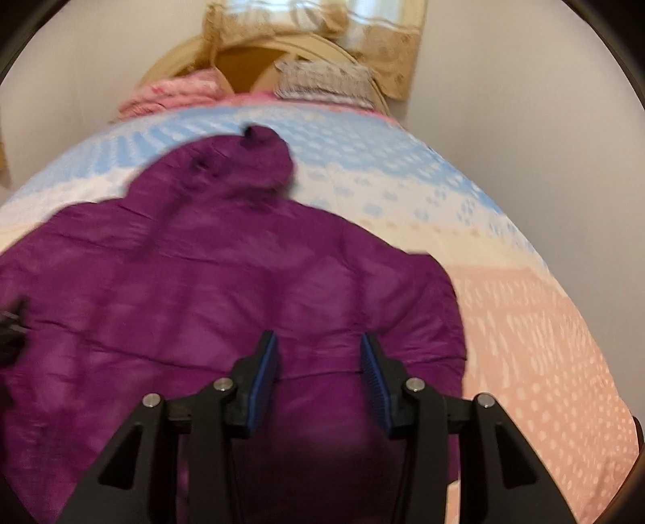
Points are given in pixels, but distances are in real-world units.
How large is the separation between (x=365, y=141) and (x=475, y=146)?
51.66 inches

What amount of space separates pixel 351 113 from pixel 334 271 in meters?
1.021

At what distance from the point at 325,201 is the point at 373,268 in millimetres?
155

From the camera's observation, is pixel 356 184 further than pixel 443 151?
No

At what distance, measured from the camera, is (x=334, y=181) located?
347mm

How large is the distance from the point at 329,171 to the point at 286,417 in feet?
1.187

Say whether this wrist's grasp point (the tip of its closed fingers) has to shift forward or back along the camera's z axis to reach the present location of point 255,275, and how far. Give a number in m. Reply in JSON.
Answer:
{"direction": "forward", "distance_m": 0.041}

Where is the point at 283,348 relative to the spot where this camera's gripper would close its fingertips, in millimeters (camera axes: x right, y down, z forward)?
(-18, 4, 3)

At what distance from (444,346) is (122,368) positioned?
19.2cm

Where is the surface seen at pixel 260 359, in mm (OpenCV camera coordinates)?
(-22, 34, 94)

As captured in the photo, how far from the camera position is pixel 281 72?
3.573 ft

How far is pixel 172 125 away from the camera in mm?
582

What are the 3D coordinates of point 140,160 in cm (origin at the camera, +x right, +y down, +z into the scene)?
(-35.0, -23.1, 36.7)

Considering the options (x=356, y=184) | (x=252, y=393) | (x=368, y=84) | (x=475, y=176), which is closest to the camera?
(x=252, y=393)

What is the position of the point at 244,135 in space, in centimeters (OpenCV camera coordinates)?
(-11.4, -22.7, 34.4)

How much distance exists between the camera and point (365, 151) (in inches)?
18.90

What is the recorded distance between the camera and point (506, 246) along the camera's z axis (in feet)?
0.930

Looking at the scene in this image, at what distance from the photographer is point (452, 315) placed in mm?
147

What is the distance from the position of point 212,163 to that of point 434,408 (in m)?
0.354

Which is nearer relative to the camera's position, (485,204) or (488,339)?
(488,339)

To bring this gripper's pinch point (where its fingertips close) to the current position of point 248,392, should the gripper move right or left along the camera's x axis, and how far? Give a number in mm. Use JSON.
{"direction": "left", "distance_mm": 23}

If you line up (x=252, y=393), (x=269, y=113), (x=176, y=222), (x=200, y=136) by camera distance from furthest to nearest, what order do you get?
1. (x=269, y=113)
2. (x=200, y=136)
3. (x=176, y=222)
4. (x=252, y=393)

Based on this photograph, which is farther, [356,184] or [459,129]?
[459,129]

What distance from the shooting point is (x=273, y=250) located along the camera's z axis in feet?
0.626

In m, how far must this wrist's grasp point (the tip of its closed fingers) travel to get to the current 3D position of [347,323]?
0.025

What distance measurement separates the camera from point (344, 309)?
0.151 meters

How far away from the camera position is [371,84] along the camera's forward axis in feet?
3.799
